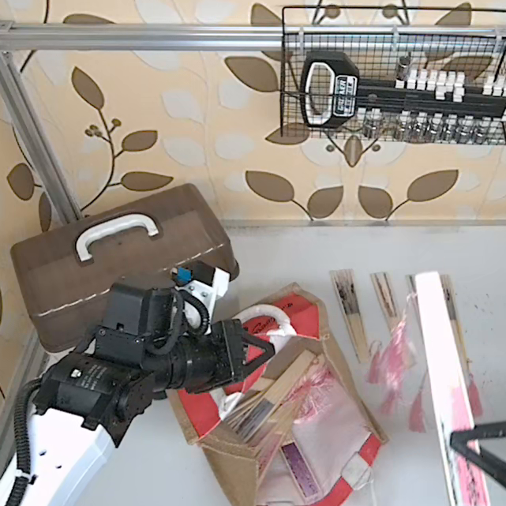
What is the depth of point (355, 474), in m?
0.769
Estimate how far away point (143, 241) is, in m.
0.920
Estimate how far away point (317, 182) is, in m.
1.189
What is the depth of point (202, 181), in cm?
117.2
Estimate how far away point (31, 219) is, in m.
1.129
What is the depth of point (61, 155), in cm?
113.4
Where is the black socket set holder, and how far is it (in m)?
(333, 94), 0.854 m
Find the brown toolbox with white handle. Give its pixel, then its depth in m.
(71, 270), 0.895 m
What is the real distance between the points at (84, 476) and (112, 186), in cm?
82.9
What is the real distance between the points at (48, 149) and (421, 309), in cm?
89.2
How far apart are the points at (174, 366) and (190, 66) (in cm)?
60.3
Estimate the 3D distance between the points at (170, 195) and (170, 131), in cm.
17.3
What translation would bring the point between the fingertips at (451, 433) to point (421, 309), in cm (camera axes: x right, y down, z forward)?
-2.6, -11.1, 0.7
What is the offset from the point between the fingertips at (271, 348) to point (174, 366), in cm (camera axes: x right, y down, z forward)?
-9.1, 0.5, -12.5
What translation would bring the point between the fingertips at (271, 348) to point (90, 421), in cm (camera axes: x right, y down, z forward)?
-13.3, 3.4, -24.1
